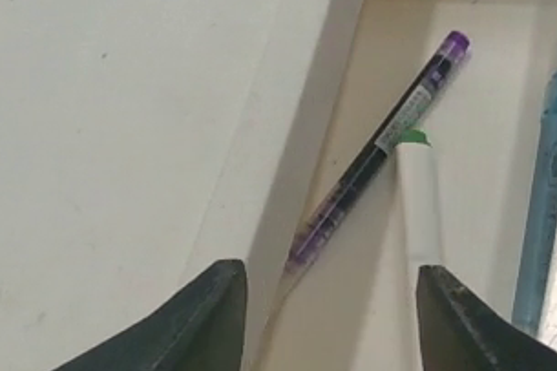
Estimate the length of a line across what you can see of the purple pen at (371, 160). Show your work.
True span ≈ 11.5 cm
Edges: (287, 271), (465, 37)
Span in pixels = sqrt((465 - 287)^2 + (271 - 37)^2) = 294 px
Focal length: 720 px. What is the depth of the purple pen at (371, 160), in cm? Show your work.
Distance from the camera = focal length * true span / span in pixels = 720 * 11.5 / 294 = 28.2 cm
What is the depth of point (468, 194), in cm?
26.1
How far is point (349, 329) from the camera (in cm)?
25.1
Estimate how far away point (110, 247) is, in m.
0.201
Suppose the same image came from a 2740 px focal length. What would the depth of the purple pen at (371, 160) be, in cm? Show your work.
Distance from the camera = focal length * true span / span in pixels = 2740 * 11.5 / 294 = 107.2 cm
